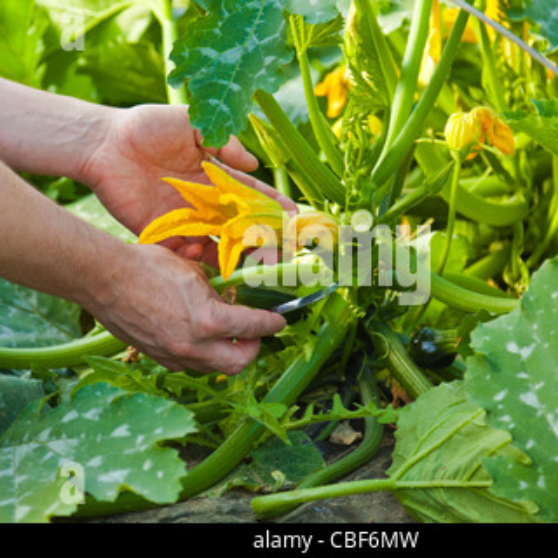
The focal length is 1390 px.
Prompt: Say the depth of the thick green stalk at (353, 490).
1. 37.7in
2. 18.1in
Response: 1

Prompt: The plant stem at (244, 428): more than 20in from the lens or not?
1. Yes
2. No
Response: 1

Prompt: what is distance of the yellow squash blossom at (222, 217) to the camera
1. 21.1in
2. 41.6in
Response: 2

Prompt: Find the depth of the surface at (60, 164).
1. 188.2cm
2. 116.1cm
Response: 2

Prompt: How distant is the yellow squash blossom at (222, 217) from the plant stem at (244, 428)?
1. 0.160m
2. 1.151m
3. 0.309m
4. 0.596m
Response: 1

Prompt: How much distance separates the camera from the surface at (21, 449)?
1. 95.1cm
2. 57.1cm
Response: 1

